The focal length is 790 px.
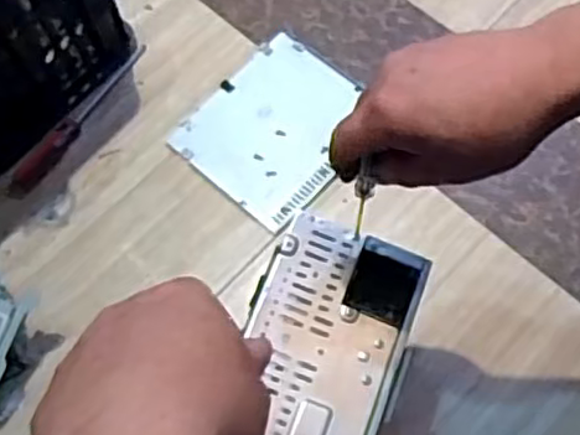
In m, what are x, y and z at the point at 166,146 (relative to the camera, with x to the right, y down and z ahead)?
(-0.126, -0.072, 0.805)

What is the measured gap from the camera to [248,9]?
864 millimetres

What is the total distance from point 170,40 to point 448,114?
541 millimetres

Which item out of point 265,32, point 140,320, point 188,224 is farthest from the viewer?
point 265,32

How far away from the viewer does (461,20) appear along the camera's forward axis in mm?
847

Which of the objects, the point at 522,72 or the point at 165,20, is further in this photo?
the point at 165,20

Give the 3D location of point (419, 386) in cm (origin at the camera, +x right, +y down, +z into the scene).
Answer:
(11.5, 14.9, 69.9)

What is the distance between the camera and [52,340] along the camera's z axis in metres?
0.739

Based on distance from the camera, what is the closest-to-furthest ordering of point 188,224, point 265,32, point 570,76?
point 570,76, point 188,224, point 265,32

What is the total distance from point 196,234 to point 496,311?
29.3 centimetres

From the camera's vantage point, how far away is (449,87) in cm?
38.0

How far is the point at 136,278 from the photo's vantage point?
0.759m

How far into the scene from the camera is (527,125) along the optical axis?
0.375 metres

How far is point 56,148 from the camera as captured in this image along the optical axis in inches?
31.37

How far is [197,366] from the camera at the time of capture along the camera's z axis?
0.254 metres

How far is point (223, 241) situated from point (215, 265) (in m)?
0.026

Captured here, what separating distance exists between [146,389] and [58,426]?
3.1 cm

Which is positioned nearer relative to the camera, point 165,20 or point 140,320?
point 140,320

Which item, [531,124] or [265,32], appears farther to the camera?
[265,32]

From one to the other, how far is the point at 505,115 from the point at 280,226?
0.407 meters

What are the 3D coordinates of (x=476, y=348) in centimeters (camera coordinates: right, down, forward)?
(16.8, 11.8, 71.1)

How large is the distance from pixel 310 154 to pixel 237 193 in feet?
0.275

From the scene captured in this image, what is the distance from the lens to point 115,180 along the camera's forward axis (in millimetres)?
798
